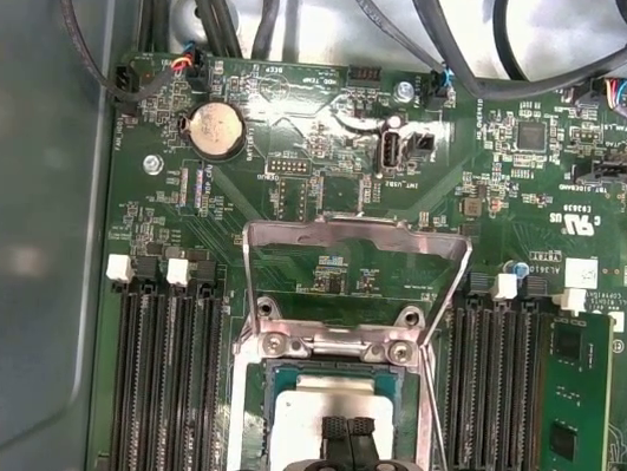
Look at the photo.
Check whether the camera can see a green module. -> Yes
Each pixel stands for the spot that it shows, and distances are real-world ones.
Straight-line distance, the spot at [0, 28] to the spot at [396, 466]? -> Approx. 14.6cm
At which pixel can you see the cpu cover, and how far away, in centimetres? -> [255, 276], 17.6cm
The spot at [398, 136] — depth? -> Approx. 17.0cm
